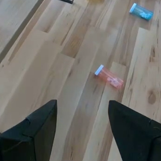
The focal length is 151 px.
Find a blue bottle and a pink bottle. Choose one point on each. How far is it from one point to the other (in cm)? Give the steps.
Blue bottle: pixel (140, 10), depth ≈ 43.2 cm
Pink bottle: pixel (109, 77), depth ≈ 33.8 cm
Offset in the image plane ≈ 22.6 cm
Depth offset = 43.2 - 33.8 = 9.4 cm
Total distance = sqrt(offset in the image plane^2 + depth offset^2) = sqrt(22.6^2 + 9.4^2) = 24.5 cm
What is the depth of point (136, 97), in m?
0.334
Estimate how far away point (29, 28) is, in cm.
38.7
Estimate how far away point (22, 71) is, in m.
0.335
